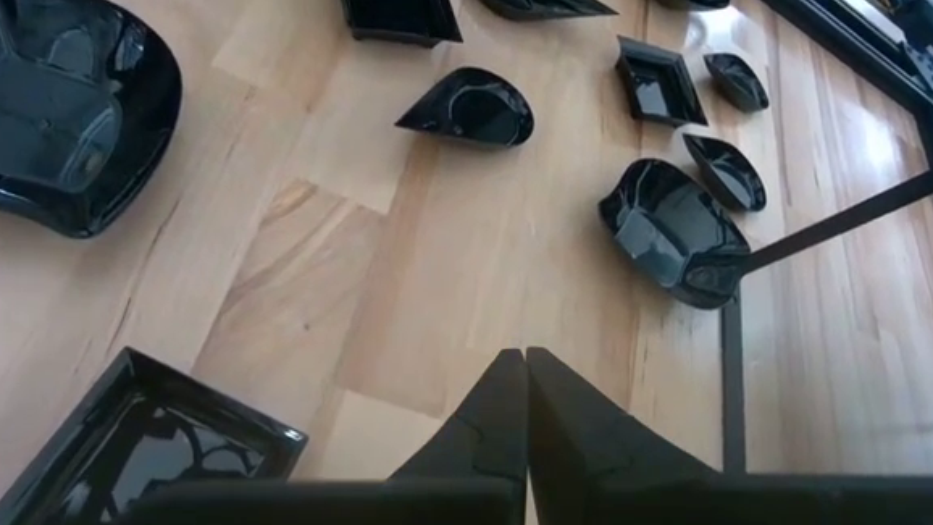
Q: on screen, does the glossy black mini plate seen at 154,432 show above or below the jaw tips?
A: Below
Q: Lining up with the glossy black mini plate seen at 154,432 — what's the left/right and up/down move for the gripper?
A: Left 110mm, then down 44mm
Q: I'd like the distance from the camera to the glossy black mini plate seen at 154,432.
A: 161mm
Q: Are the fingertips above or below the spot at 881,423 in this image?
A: Above
